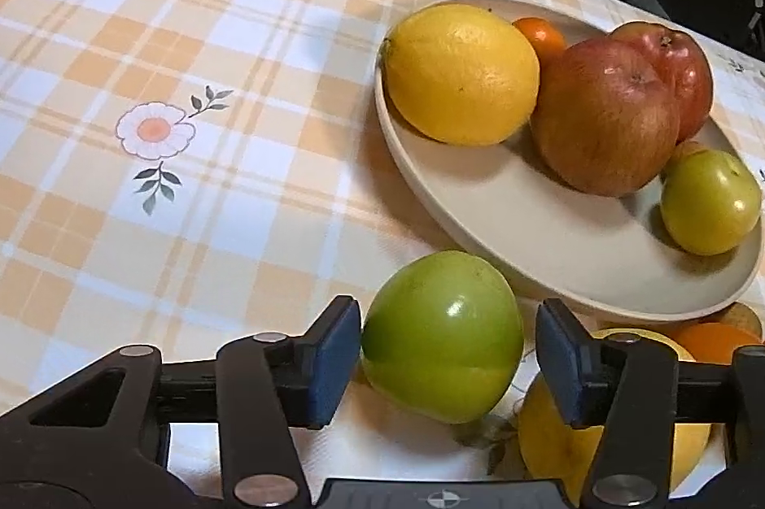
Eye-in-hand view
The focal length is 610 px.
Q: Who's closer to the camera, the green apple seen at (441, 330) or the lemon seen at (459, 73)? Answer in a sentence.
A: Comparing the green apple seen at (441, 330) and the lemon seen at (459, 73), the smaller distance from the camera belongs to the green apple.
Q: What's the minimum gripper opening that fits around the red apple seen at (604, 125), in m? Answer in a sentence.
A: The true width of the red apple seen at (604, 125) is 0.061 m.
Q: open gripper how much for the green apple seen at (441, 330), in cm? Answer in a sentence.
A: The true width of the green apple seen at (441, 330) is 4.0 cm.
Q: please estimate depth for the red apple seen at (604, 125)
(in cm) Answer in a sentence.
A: The camera is separated from the red apple seen at (604, 125) by 23.5 cm.
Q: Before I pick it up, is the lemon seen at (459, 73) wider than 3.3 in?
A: no
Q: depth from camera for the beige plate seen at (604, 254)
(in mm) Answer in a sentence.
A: The distance between the lens and the beige plate seen at (604, 254) is 247 mm.
